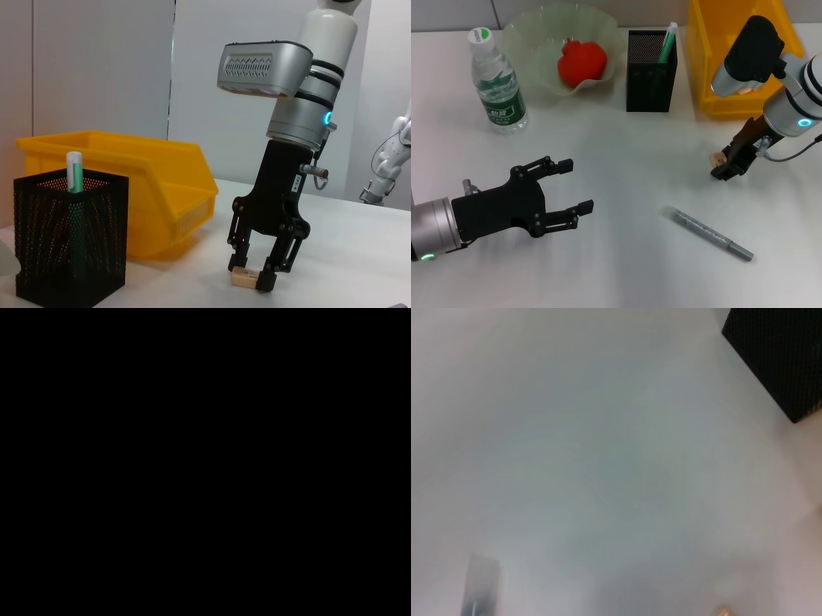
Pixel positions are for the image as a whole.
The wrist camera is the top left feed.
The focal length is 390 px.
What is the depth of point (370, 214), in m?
0.685
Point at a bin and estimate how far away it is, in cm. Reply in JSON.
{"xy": [160, 185], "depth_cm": 41.8}
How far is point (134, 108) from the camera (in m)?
0.767
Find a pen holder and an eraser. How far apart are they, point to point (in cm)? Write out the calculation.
Pen holder: pixel (70, 237), depth ≈ 32.2 cm
Eraser: pixel (246, 277), depth ≈ 40.3 cm
Difference in the image plane ≈ 16.4 cm
Depth difference = 40.3 - 32.2 = 8.1 cm
Total distance = √(difference in the image plane² + depth difference²) = √(16.4² + 8.1²) = 18.3 cm
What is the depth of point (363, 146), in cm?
219.4
